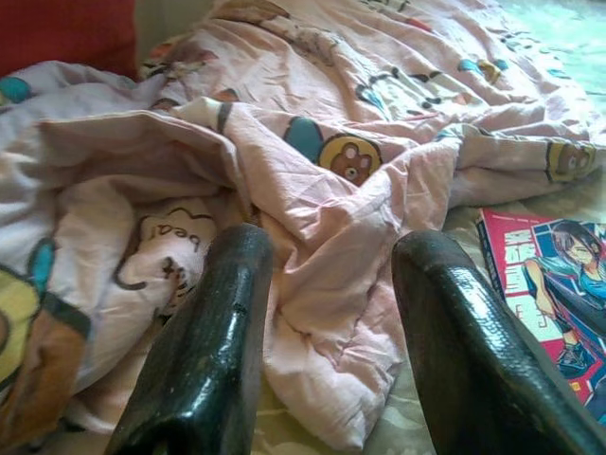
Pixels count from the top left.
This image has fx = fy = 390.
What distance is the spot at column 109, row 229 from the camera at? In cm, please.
Somewhere near 24.9 centimeters.
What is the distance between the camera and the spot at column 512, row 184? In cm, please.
The depth is 39.1 centimeters.
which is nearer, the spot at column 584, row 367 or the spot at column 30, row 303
The spot at column 30, row 303 is nearer the lens.
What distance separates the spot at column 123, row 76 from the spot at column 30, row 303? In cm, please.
It comes to 54.0 centimeters.
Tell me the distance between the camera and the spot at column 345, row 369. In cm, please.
Somewhere near 24.2 centimeters.
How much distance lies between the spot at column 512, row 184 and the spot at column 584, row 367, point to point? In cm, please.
Looks like 19.1 centimeters.
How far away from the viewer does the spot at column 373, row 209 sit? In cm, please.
27.8 centimeters or so.
